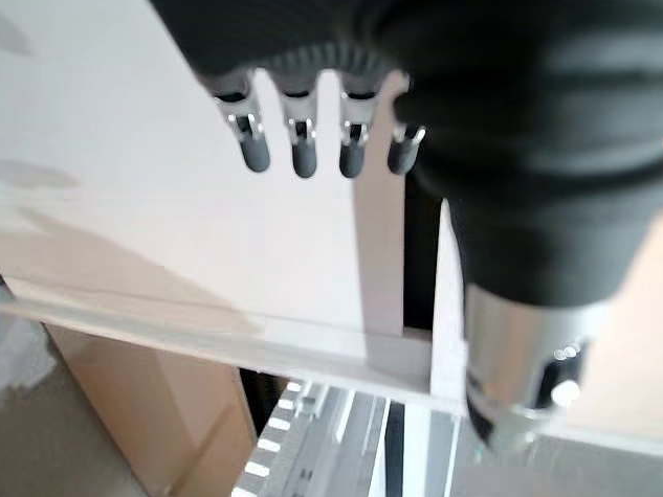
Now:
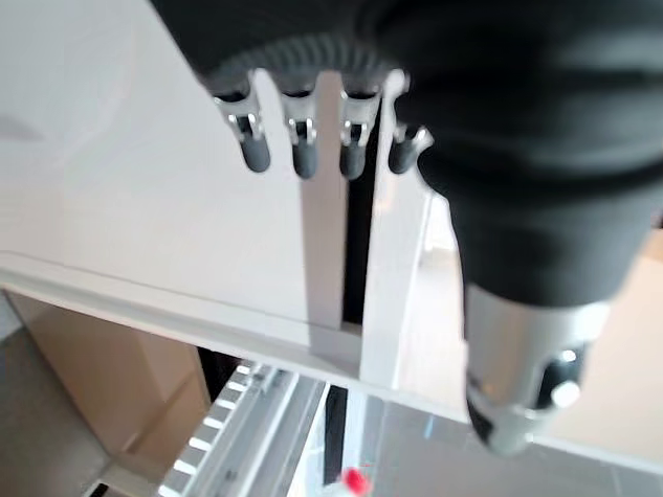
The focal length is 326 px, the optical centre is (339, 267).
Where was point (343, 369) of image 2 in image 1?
[408, 383]
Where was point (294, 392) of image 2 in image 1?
[351, 416]
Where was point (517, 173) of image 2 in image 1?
on the gripper
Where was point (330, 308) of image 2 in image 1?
[390, 315]
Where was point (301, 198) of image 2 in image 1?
[351, 188]
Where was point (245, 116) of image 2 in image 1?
on the gripper
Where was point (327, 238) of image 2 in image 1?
[383, 230]
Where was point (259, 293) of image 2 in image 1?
[307, 303]
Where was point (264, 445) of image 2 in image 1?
[324, 478]
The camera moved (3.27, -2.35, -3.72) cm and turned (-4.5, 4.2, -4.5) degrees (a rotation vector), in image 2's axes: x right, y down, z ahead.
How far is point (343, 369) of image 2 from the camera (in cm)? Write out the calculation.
Match in image 1: (408, 383)
Lens distortion: small
With the camera's turn undone = (408, 383) rotated by (4.5, -4.2, 4.5) degrees = (374, 358)
Disparity in x = 374 - 343 = 31 px
Pixels from centre = 374 - 339 = 35 px
Depth = (focal length * move right - pixels from centre * move ahead) / disparity = (326 * 3.27 - 35 * (-3.72)) / 31 = (1066.02 - (-130.2)) / 31 = 1196.22 / 31 = 38.6 cm
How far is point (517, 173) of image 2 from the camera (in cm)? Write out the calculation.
Match in image 1: it moves with the camera, so can't triangulate
Depth by eye ≈ 5.0 cm
